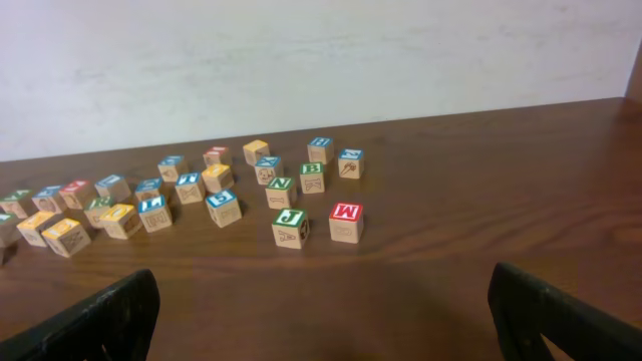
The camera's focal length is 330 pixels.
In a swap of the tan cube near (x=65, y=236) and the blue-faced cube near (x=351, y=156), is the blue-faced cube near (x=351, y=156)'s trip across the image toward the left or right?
Left

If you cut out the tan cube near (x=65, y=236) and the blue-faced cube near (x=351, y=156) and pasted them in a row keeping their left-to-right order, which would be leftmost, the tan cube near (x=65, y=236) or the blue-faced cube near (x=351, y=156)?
The tan cube

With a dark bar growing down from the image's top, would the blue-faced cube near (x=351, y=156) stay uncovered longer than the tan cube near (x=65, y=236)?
No

